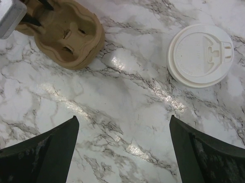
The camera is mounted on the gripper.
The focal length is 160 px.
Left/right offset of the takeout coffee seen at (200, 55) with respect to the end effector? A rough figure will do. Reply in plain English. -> 101 mm to the right to line up with the takeout coffee seen at (200, 55).
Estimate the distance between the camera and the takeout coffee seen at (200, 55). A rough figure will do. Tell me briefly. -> Its depth is about 217 mm.
